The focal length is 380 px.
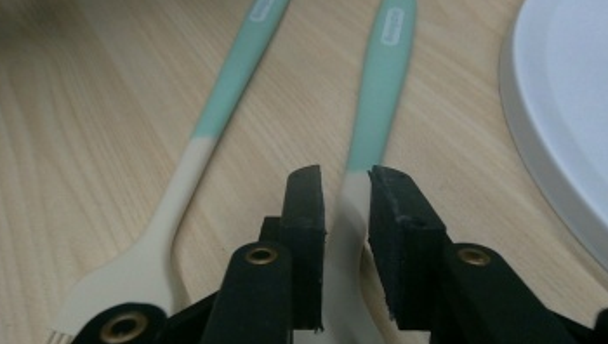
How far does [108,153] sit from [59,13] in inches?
3.64

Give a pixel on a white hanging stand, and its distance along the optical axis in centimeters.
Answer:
(605, 122), 12.3 centimeters

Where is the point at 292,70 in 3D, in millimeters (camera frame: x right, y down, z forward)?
(-4, -42, 155)

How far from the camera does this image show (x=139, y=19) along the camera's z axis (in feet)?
0.574

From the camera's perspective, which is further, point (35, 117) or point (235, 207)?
point (35, 117)

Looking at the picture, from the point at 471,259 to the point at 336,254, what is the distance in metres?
0.033

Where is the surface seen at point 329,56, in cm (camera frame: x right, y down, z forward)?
(1.1, -4.8, 15.8)

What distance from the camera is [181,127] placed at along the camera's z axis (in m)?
0.142

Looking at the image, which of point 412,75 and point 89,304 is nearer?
point 89,304

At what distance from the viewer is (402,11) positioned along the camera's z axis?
0.521ft

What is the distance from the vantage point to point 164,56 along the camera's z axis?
0.531 feet

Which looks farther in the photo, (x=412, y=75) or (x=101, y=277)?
(x=412, y=75)

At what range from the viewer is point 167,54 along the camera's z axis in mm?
162

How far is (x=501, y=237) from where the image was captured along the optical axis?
11.5 centimetres

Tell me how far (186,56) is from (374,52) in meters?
0.079

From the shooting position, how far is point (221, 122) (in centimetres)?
13.8

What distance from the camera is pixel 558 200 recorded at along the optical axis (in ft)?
0.376

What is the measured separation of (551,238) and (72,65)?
0.631ft
